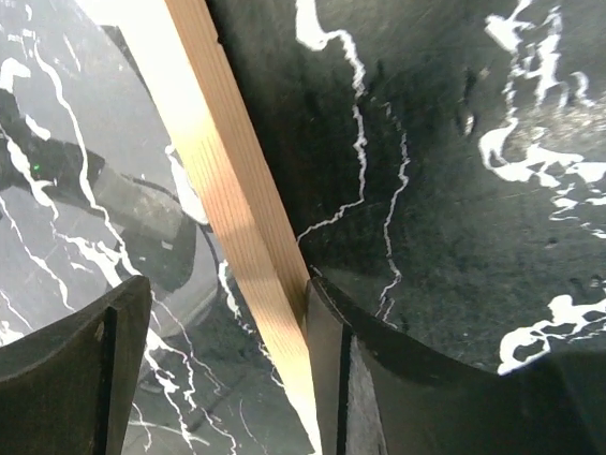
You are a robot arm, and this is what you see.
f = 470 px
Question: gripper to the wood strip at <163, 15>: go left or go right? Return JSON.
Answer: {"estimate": "left"}

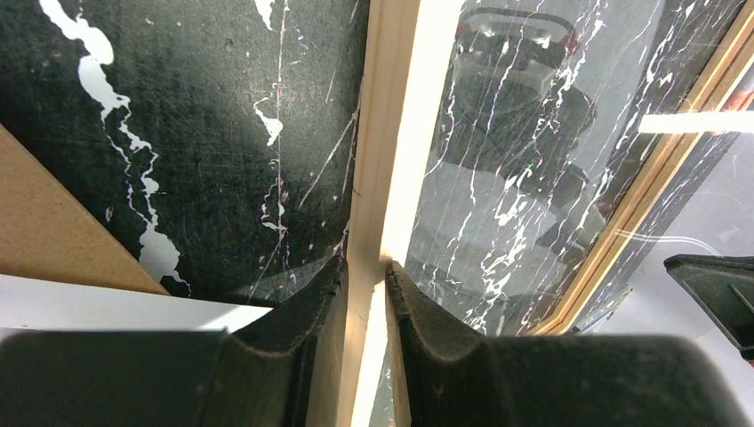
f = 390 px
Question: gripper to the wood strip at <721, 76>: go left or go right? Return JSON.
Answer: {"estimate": "right"}

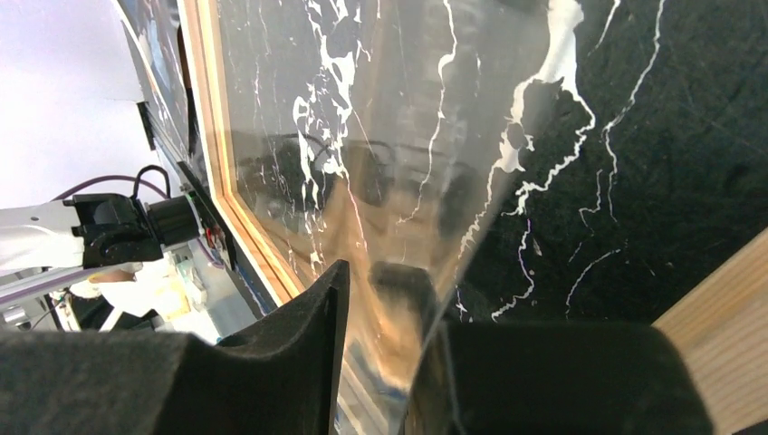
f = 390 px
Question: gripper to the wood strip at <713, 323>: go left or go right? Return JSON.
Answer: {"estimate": "right"}

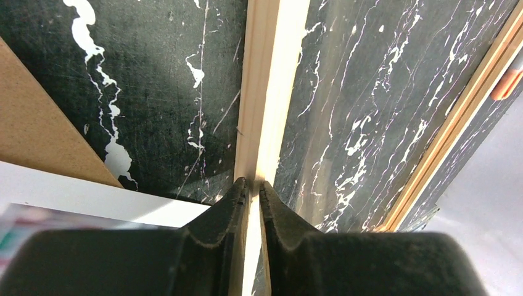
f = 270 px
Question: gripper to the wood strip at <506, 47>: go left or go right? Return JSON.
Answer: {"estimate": "right"}

